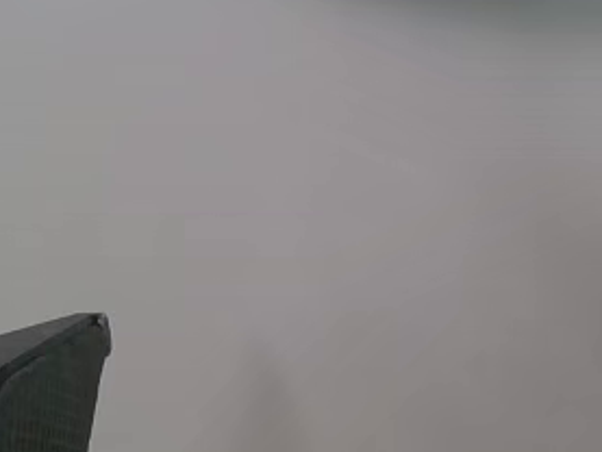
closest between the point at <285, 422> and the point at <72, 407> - the point at <72, 407>
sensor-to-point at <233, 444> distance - 145mm
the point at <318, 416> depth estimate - 142mm
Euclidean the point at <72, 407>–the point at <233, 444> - 58mm
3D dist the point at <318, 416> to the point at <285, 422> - 6mm
